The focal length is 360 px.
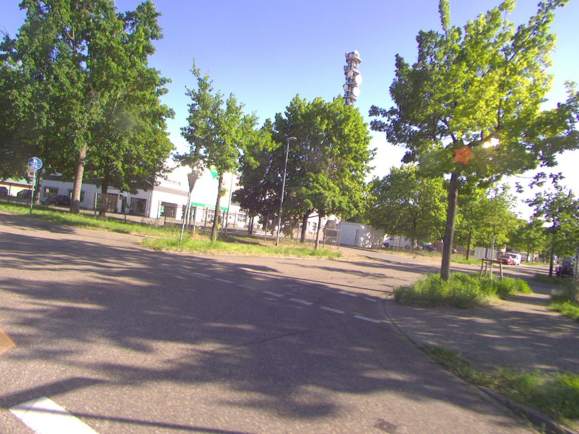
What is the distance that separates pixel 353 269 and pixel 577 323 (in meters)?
9.09

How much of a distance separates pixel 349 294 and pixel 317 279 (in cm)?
221

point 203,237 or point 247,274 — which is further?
point 203,237

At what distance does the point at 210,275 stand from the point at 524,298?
35.3 feet

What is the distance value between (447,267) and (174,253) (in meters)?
9.68

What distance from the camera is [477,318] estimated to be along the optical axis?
302 inches

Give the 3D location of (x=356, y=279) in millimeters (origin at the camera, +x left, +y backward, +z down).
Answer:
(-2459, -13045, 2193)

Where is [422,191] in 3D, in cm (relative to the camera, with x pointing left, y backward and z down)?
(-1422, -3872, -259)

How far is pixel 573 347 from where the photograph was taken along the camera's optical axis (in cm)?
609

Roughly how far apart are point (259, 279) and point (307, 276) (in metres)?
2.51

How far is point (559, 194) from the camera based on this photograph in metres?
26.4

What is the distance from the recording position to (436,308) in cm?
860

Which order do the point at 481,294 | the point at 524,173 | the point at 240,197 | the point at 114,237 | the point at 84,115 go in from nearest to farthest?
the point at 481,294
the point at 524,173
the point at 114,237
the point at 84,115
the point at 240,197

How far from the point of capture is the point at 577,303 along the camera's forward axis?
11.2 metres

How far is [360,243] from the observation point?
40704mm

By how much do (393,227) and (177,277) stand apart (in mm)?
35774

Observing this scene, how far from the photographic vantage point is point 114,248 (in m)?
12.7

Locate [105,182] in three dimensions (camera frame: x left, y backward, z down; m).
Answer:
(13.68, -26.26, -2.45)

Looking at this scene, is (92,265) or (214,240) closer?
(92,265)

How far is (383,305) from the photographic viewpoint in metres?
8.58

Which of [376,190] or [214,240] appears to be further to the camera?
[376,190]

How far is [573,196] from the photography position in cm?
2522

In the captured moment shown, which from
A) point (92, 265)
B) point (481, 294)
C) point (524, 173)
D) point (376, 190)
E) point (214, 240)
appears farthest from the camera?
point (376, 190)
